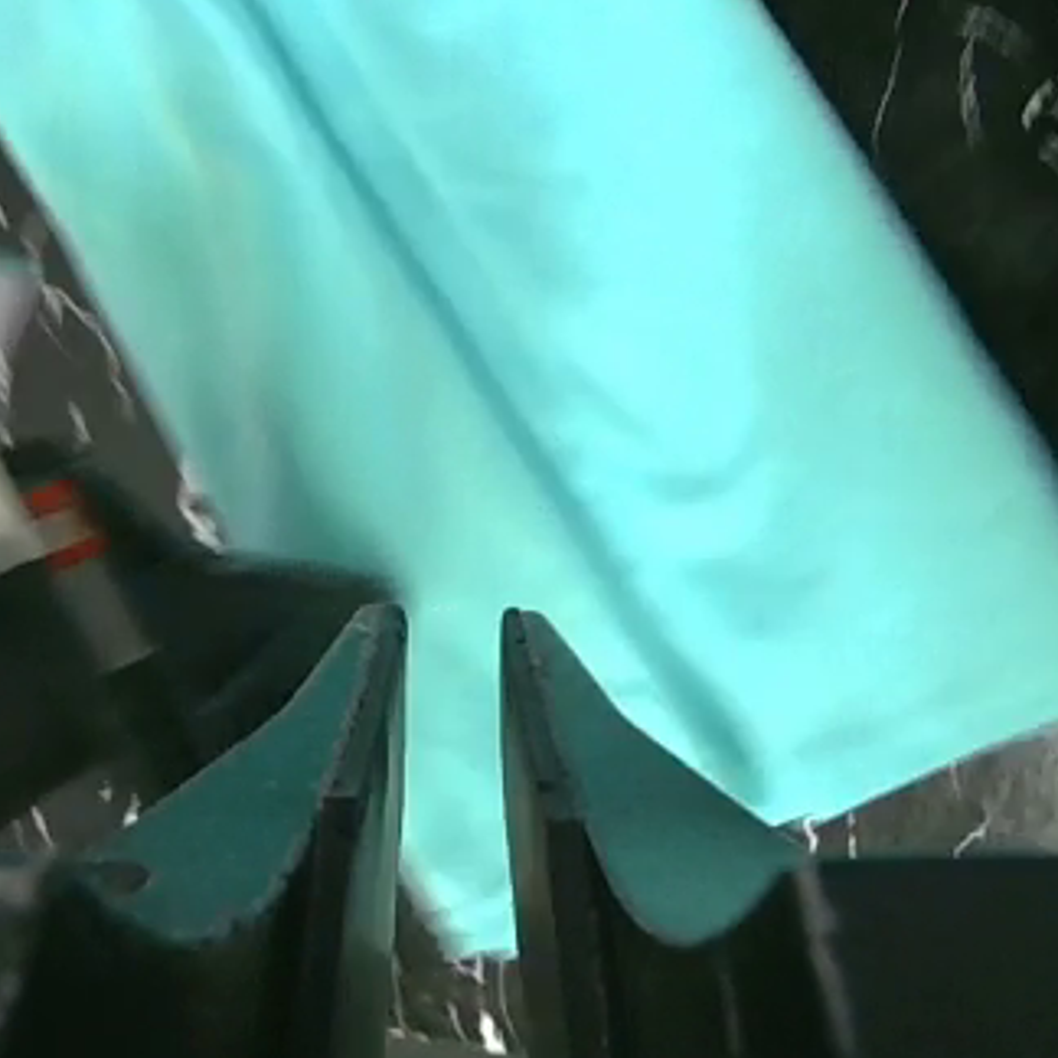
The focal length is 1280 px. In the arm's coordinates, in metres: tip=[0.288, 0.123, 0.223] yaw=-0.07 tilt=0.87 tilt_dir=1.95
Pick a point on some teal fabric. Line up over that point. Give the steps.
Teal fabric: at (511, 288)
Where the gripper would land: (814, 467)
Gap right in the image ≈ -0.078 m
Gap up in the image ≈ 0.047 m
Image right, in the arm's axes = (cos(yaw), sin(yaw)) = (cos(-0.07), sin(-0.07)) = (0.998, -0.070)
Image up, in the arm's axes = (-sin(yaw), cos(yaw)) = (0.070, 0.998)
Move = gap right × image right + gap up × image up = -0.078 × (0.998, -0.070) + 0.047 × (0.070, 0.998) = (-0.075, 0.052) m
New position = tip + move = (0.288, 0.123) + (-0.075, 0.052) = (0.213, 0.175) m
Distance to move = √((-0.075)² + 0.052²) = 0.091 m
Lined up before moving (within 0.02 m)? 0.091 ≥ 0.02, so no
